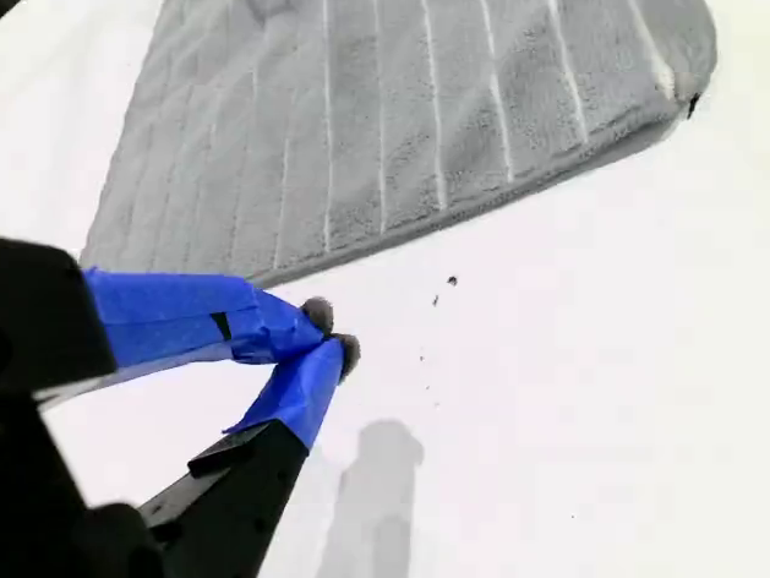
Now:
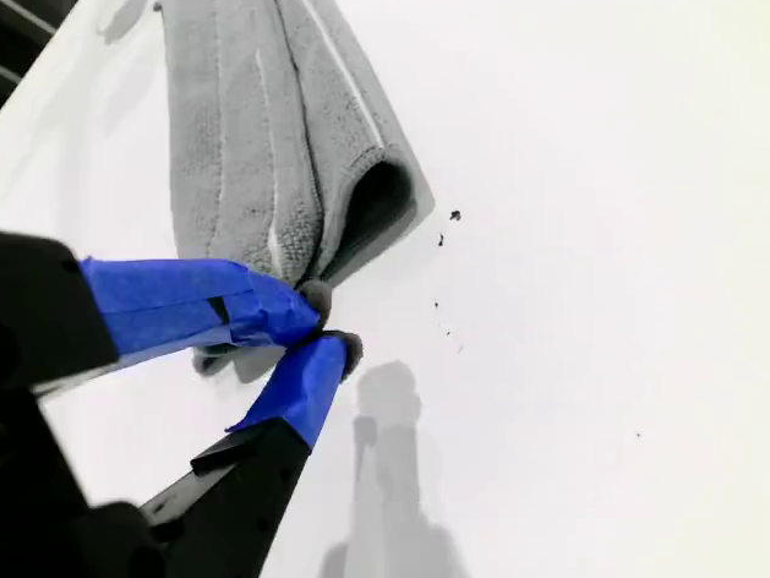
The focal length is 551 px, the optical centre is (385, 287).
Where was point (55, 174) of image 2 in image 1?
[40, 107]
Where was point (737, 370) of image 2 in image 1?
[670, 453]
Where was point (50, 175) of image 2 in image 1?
[34, 107]
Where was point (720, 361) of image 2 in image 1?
[658, 443]
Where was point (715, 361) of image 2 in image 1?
[654, 442]
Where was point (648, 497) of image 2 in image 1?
[581, 542]
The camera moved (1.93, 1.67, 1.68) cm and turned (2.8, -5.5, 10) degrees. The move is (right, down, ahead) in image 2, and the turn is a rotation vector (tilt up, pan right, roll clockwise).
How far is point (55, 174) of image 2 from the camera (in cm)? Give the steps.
Same point in image 1: (40, 107)
Lens distortion: small
Corrected for the turn = (40, 107) rotated by (-2.8, 5.5, -10) degrees = (91, 199)
Shift in x = 91 − 55 = 36 px
Pixels from centre = 91 − 385 = -294 px
Depth = (focal length × move right − pixels from centre × move ahead) ÷ shift = (551 × 1.93 − (-294) × 1.68) ÷ 36 = (1063.43 − (-493.92)) ÷ 36 = 1557.35 ÷ 36 = 43.3 cm
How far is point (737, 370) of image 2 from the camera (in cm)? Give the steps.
Same point in image 1: (670, 453)
Lens distortion: small
Corrected for the turn = (670, 453) rotated by (-2.8, 5.5, -10) degrees = (775, 433)
Shift in y = 433 − 370 = 63 px
Pixels from centre = 433 − 287 = 146 px
Depth = (focal length × move down − pixels from centre × move ahead) ÷ shift = (551 × 1.67 − 146 × 1.68) ÷ 63 = (920.17 − 245.28) ÷ 63 = 674.89 ÷ 63 = 10.7 cm
